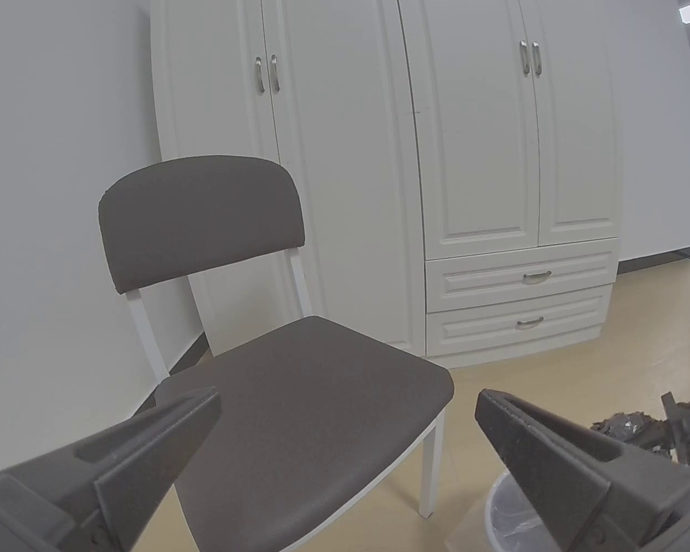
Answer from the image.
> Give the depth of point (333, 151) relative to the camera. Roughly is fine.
Looking through the camera, point (333, 151) is about 76 cm away.
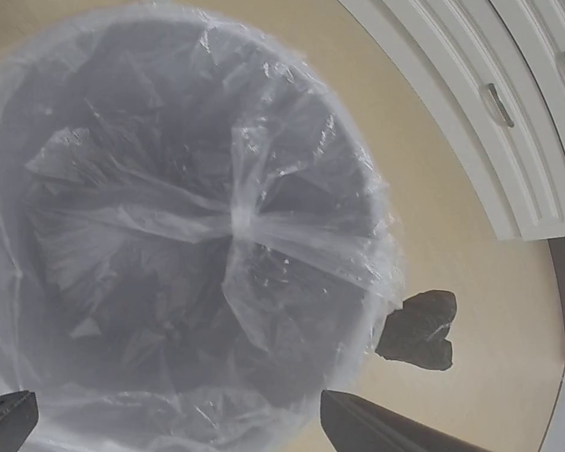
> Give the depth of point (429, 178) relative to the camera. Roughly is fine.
Looking through the camera, point (429, 178) is about 70 cm away.
